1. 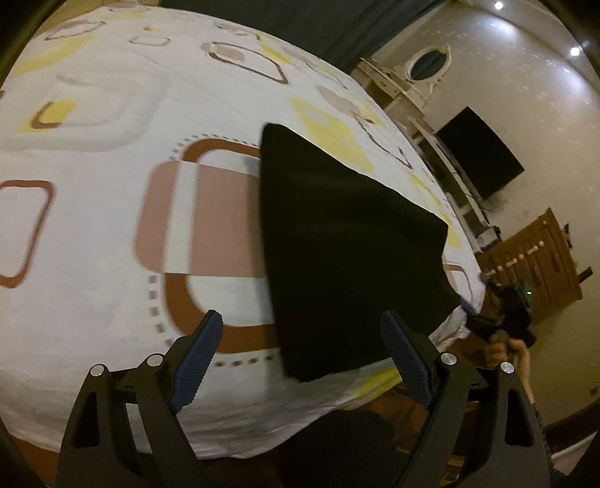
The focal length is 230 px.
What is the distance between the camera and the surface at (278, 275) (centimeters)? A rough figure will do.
18 centimeters
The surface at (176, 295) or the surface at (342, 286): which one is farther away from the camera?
the surface at (342, 286)
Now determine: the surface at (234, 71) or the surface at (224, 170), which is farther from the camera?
the surface at (234, 71)
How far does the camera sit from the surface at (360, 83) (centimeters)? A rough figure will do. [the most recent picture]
232 centimeters
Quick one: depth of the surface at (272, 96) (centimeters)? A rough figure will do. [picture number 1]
39 centimeters
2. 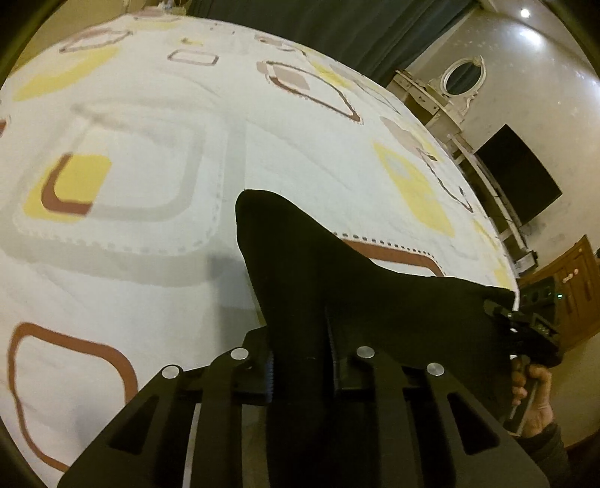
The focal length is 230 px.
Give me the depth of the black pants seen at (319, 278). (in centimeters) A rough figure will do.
13 centimeters
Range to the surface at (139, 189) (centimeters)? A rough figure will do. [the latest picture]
14 centimeters
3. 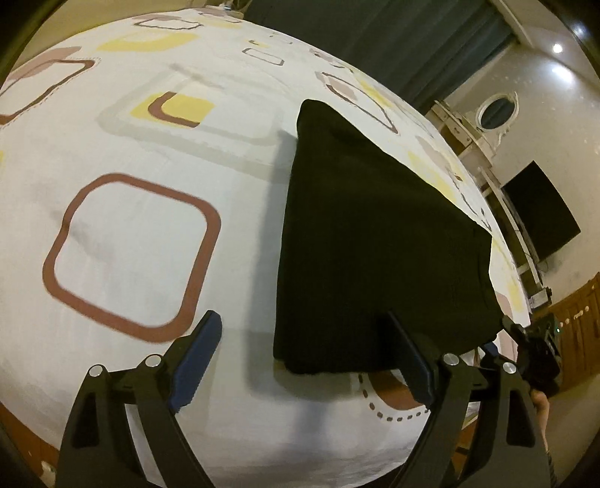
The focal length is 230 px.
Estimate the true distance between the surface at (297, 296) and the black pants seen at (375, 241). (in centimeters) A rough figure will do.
7 centimeters
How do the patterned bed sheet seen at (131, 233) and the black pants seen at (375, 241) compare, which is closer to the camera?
the patterned bed sheet
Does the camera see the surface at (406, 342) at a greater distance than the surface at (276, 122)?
no
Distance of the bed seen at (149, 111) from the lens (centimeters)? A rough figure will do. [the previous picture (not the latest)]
18 centimeters
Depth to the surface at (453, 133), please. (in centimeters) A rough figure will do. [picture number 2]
183 centimeters
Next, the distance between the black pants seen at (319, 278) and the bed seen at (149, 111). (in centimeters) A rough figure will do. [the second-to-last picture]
26 centimeters
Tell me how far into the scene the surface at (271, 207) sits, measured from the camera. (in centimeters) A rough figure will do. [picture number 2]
13 centimeters
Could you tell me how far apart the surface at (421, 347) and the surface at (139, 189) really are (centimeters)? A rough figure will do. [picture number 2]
25 centimeters
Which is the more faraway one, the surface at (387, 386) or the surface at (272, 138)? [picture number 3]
the surface at (272, 138)
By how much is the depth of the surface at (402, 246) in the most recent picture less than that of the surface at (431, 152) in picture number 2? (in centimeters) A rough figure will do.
54 centimeters
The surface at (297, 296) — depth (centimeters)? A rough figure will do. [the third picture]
12 centimeters
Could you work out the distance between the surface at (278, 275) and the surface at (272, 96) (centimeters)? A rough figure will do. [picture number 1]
40 centimeters
